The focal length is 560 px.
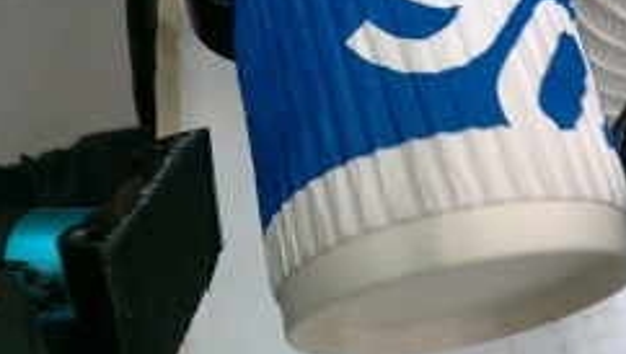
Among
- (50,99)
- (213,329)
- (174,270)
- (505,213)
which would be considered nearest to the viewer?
(505,213)

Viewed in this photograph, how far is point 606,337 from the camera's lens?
0.239 meters

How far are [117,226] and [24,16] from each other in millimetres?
1398

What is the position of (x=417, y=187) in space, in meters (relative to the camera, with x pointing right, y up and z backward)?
(0.013, -0.001, -0.067)

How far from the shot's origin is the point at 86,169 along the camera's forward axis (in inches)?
16.75

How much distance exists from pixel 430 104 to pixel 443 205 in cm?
1.3

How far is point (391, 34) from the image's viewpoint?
73mm

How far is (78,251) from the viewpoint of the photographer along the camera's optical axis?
75mm

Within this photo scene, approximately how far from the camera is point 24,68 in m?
1.207

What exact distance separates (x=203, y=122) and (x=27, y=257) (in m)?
0.245

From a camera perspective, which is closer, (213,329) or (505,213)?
(505,213)

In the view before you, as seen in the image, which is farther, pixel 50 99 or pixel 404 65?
pixel 50 99

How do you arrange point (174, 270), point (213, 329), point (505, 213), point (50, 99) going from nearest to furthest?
1. point (505, 213)
2. point (174, 270)
3. point (213, 329)
4. point (50, 99)

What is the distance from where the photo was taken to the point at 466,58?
0.072 meters

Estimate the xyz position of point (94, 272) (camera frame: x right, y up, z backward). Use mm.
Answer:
(-28, -12, -74)

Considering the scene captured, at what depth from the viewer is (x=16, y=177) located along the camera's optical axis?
40.6cm

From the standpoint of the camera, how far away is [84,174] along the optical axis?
1.381 ft

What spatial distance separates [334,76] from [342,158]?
1.2 cm

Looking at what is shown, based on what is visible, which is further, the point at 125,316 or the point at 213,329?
the point at 213,329

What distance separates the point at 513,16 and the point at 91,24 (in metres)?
1.331

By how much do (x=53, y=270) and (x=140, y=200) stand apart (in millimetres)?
15

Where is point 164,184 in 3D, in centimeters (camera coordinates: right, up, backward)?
(-2.3, -0.1, -9.0)

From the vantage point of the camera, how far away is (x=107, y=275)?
7.4 cm
